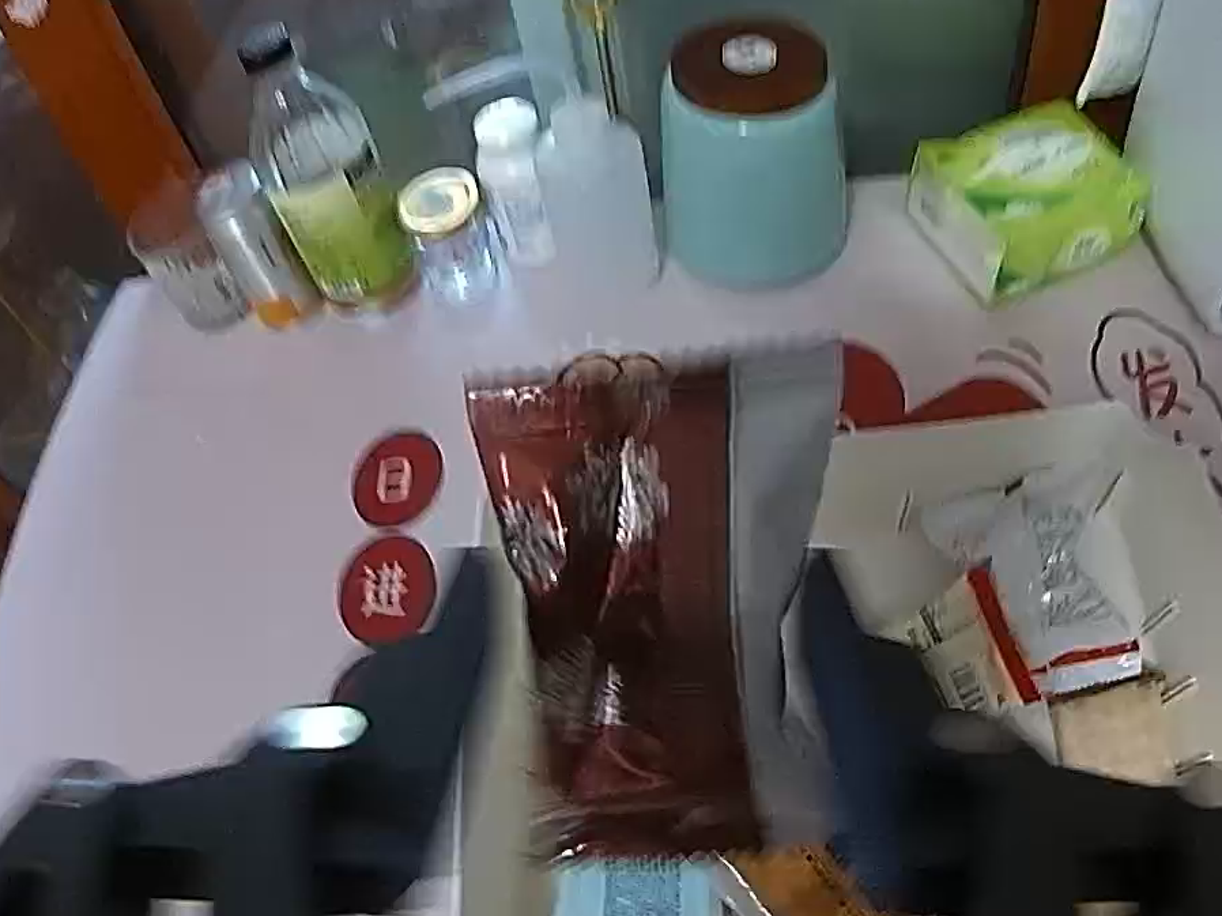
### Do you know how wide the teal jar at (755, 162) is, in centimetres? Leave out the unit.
10.1

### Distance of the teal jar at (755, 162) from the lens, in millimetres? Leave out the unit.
430

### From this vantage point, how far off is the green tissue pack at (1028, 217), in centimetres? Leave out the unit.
43.4

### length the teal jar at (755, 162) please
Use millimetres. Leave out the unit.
160

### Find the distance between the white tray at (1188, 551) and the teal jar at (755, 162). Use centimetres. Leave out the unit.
29.0

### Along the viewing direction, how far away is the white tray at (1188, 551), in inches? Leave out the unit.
12.0

